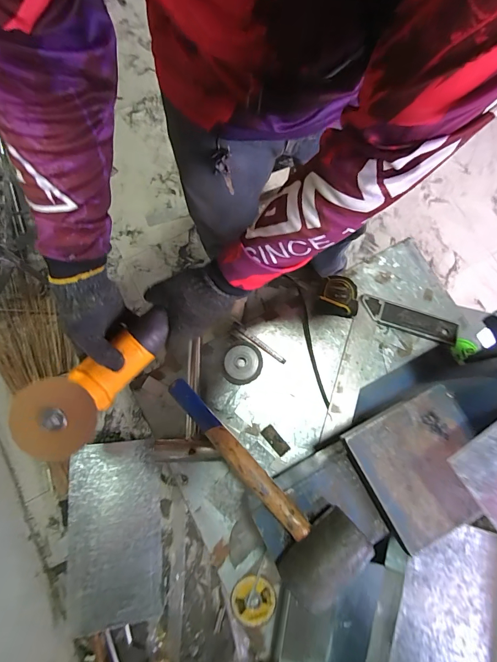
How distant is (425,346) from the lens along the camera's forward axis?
633 millimetres

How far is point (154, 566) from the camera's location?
1007 mm

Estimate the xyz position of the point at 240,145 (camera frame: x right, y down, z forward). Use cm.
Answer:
(-1.2, -28.8, 53.6)

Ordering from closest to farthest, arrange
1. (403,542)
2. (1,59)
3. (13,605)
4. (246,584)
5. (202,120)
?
(1,59) < (403,542) < (202,120) < (246,584) < (13,605)

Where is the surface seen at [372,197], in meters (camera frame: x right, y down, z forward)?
(0.105, -0.113, 0.292)

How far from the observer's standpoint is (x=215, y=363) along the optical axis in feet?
2.038

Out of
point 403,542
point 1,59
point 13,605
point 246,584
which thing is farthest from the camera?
point 13,605

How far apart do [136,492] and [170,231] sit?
919 mm

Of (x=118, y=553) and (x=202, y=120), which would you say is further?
(x=118, y=553)

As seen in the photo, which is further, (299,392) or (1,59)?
(299,392)

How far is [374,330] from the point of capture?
63.8cm

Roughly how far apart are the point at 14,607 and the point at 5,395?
613 millimetres

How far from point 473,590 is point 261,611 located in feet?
1.004

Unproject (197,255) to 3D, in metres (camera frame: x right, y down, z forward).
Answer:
(-0.185, -0.274, 1.256)

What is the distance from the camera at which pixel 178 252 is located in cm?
125.7

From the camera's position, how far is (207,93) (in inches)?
17.25

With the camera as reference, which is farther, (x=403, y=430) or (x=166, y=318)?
(x=166, y=318)

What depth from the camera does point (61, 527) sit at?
101.8cm

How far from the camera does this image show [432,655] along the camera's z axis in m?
0.460

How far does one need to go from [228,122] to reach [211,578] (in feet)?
3.755

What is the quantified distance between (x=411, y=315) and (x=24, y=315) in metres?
1.045

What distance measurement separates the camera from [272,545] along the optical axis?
40.5 centimetres

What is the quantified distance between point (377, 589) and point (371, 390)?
0.299m
